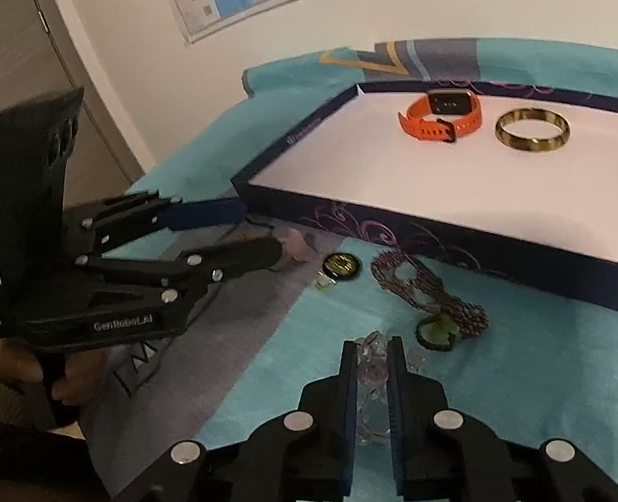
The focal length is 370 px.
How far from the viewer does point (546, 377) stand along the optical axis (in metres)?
0.121

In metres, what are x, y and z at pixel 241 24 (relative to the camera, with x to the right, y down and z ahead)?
(-0.139, -0.410, 0.564)

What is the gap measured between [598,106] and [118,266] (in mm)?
338

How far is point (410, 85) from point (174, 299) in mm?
299

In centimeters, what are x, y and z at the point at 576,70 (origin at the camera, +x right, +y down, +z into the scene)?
(26.2, -19.1, 26.0)

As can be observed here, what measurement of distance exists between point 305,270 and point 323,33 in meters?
0.421

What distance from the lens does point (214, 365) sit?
20.0 centimetres

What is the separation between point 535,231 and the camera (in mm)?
175

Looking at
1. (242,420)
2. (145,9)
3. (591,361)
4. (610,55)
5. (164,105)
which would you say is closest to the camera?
(591,361)

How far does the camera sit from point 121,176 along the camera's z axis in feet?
4.385

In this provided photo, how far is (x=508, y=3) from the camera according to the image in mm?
280

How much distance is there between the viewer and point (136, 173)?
1383 mm

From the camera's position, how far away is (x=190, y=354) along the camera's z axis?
213 millimetres

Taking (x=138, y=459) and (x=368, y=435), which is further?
(x=138, y=459)

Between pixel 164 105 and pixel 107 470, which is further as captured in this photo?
pixel 164 105

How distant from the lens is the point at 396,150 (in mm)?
286

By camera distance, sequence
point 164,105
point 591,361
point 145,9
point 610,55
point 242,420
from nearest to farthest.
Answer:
point 591,361 → point 242,420 → point 610,55 → point 145,9 → point 164,105

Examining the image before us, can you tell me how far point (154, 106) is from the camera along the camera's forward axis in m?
1.038

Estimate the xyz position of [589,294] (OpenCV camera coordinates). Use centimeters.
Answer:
(12.6, 1.9, 12.8)

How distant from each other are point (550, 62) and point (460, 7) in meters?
0.123

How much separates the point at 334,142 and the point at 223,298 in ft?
0.595

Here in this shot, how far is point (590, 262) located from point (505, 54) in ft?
1.004
